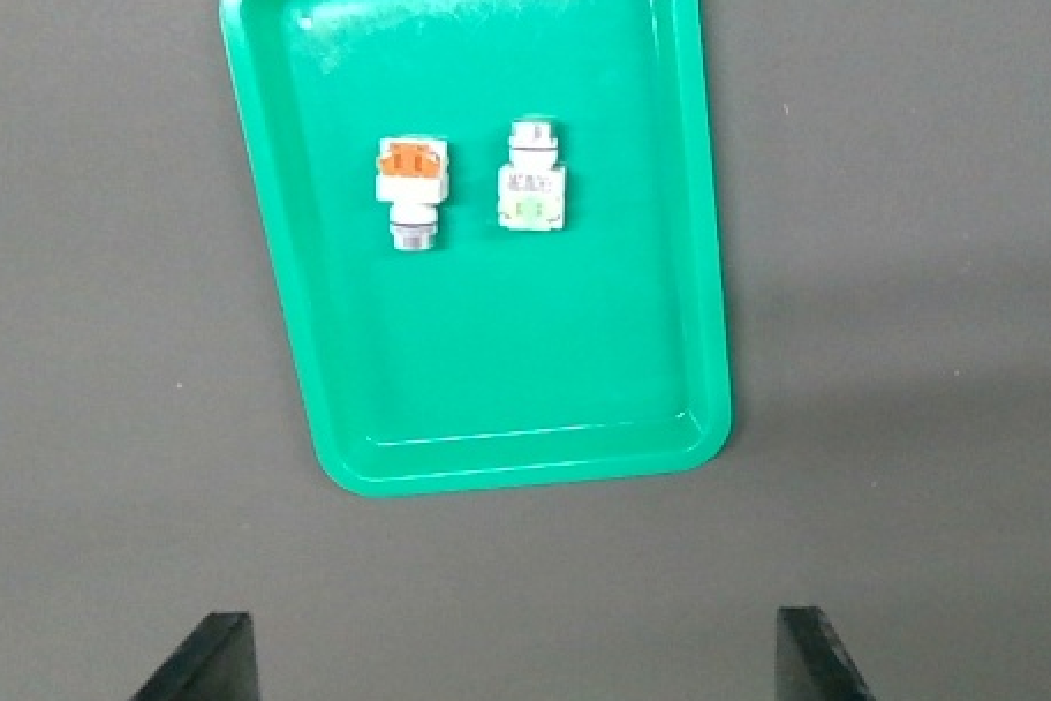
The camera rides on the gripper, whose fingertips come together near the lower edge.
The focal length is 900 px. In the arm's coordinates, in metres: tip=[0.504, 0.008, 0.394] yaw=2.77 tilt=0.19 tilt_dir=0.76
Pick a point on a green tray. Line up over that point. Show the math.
Green tray: pixel (494, 358)
Going straight down, the gripper lands at: (611, 268)
Offset right in the image ≈ -0.075 m
Offset up in the image ≈ -0.058 m
Image right, in the arm's axes = (cos(yaw), sin(yaw)) = (cos(2.77), sin(2.77)) = (-0.932, 0.363)
Image up, in the arm's axes = (-sin(yaw), cos(yaw)) = (-0.363, -0.932)
Move = offset right × image right + offset up × image up = -0.075 × (-0.932, 0.363) + (-0.058) × (-0.363, -0.932) = (0.091, 0.027) m
Goal = tip + move = (0.504, 0.008) + (0.091, 0.027) = (0.595, 0.035) m
Distance to move = √(0.091² + 0.027²) = 0.095 m
Lined up already (within 0.02 m)? 0.095 ≥ 0.02, so no
